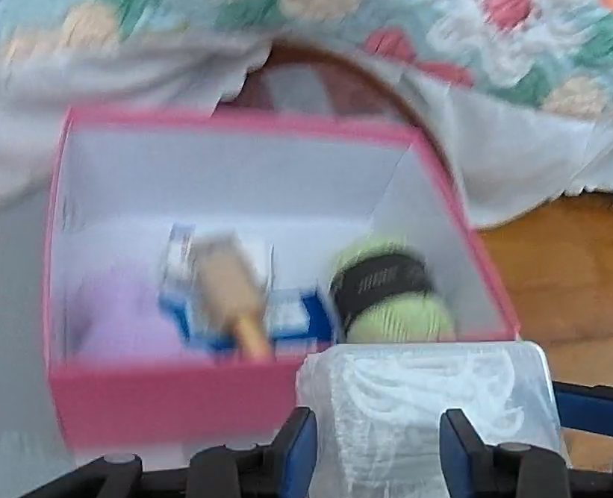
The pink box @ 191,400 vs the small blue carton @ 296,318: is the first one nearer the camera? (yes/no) yes
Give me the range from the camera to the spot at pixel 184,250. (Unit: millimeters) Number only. 421
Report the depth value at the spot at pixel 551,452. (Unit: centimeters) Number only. 9.2
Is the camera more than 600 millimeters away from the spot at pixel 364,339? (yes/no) no
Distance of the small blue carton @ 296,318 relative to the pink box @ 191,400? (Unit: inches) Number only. 5.5
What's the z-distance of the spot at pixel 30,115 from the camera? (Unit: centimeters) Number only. 40.8
